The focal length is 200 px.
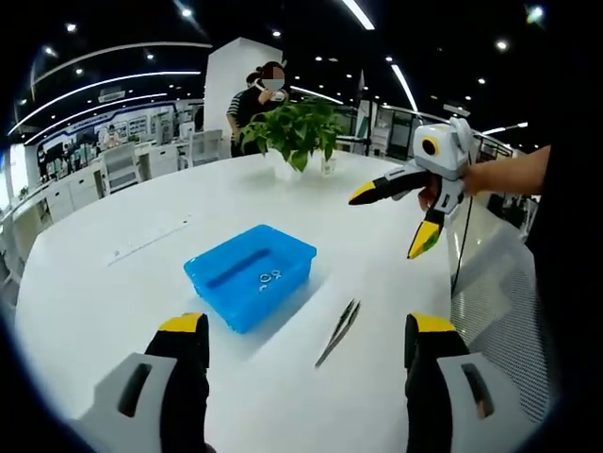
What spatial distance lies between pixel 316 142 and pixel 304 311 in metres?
0.615

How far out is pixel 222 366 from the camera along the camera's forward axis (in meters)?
0.172

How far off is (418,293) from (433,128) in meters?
0.265

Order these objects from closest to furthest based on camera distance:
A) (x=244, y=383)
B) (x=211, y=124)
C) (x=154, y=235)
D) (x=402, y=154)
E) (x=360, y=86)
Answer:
(x=244, y=383) → (x=154, y=235) → (x=360, y=86) → (x=211, y=124) → (x=402, y=154)

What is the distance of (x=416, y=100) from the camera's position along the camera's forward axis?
4.092 m

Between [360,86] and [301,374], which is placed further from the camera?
[360,86]

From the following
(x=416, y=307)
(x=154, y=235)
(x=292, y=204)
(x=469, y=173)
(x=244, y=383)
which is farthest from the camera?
(x=292, y=204)

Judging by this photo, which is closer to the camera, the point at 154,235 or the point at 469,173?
the point at 469,173

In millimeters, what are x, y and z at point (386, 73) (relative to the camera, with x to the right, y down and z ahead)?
(1863, -3520, 3257)

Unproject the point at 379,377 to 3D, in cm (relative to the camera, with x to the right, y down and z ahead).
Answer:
(8.7, 17.6, 17.2)

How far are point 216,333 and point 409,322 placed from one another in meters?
0.225

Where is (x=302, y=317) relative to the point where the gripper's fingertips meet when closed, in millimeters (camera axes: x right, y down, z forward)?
(-7, 65, 137)

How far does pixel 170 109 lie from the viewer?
3.692 meters

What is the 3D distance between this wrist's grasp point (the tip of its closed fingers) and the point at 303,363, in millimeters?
124

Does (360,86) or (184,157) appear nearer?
(360,86)

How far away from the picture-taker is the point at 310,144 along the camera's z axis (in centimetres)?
65.2

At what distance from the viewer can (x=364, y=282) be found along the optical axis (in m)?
0.319

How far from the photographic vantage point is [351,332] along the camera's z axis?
0.232m

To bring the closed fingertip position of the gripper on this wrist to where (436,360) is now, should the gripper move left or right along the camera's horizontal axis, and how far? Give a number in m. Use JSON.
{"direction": "right", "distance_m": 0.050}

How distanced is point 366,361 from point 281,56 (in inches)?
168.62

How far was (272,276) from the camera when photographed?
1.027 ft

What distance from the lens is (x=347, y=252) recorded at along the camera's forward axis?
15.50 inches

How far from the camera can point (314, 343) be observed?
217 millimetres

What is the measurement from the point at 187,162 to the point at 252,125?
2097 mm

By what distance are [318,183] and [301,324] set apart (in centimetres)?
62.7

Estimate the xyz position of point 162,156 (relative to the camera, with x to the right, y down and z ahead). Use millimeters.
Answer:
(-1836, -910, 1954)

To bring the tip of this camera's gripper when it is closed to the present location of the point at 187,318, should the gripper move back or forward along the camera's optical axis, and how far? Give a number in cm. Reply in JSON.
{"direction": "back", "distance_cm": 2.9}
